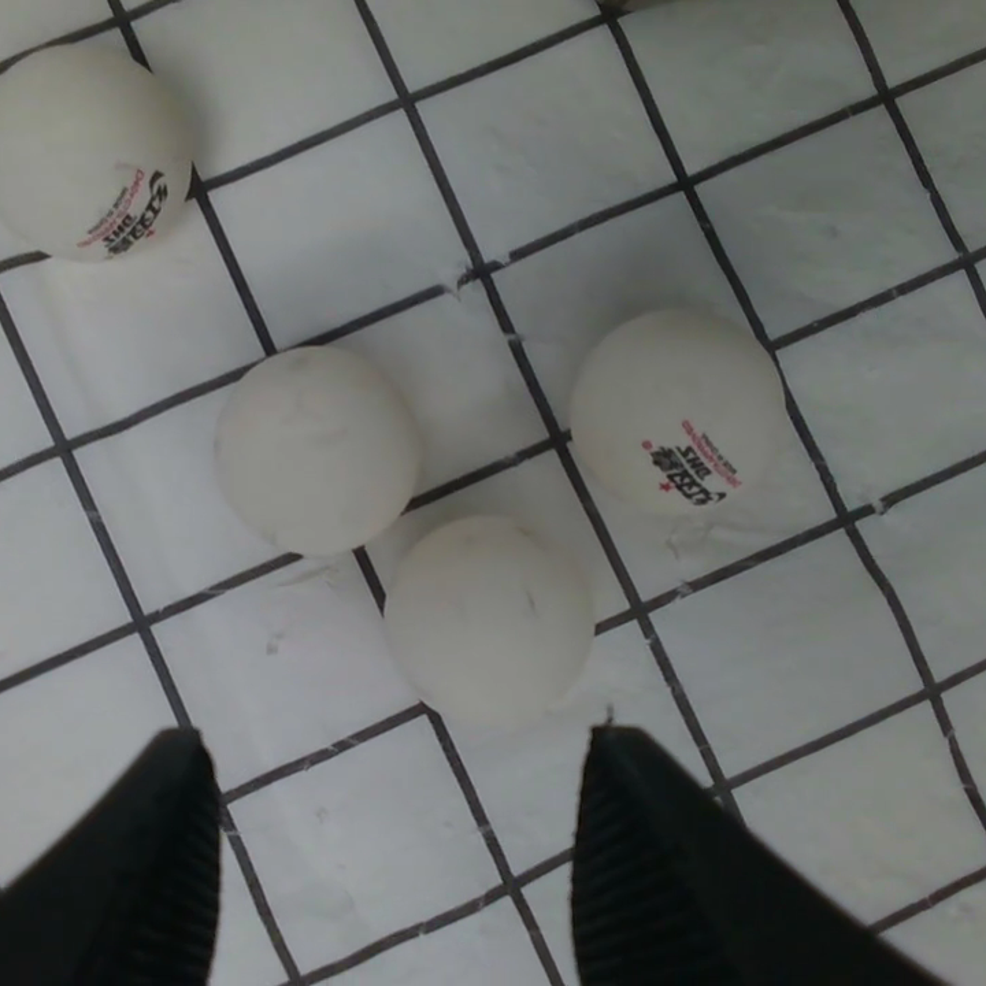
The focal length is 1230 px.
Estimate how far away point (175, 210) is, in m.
0.24
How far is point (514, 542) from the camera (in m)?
0.23
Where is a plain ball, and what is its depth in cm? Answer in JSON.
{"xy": [488, 619], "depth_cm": 22.1}
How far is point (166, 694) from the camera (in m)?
0.25
